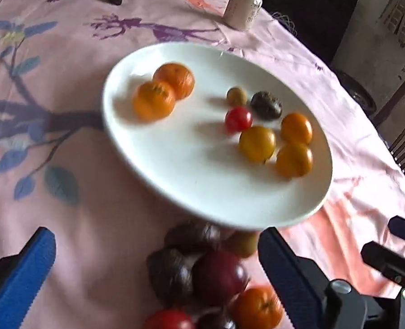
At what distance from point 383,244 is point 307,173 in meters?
0.154

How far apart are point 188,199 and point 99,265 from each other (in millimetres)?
85

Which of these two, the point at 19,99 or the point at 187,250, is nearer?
the point at 187,250

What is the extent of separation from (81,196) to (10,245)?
0.069 meters

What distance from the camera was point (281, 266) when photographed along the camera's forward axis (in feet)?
0.319

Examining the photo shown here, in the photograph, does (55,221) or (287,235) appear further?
(287,235)

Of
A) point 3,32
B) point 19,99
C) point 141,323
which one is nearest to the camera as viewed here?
point 141,323

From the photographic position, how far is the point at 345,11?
1246mm

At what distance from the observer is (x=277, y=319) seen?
0.168 metres

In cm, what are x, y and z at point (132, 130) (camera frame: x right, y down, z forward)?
(-6.3, -3.1, 24.5)

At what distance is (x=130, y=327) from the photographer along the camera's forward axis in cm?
15.6

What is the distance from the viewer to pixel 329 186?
0.257 meters

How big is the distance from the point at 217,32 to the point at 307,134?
284 mm

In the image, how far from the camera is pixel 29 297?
7.6cm

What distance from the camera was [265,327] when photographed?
165 millimetres

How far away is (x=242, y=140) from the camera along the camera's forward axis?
10.45 inches

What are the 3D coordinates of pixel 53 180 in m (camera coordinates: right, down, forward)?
(-0.119, 0.014, 0.199)

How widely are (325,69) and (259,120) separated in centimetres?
30.4

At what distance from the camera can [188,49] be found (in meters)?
0.332

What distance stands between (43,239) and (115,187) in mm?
121

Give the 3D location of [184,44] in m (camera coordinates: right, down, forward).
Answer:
(-0.019, -0.153, 0.330)

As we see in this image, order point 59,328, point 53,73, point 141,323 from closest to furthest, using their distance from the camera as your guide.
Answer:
1. point 59,328
2. point 141,323
3. point 53,73

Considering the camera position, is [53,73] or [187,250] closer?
[187,250]
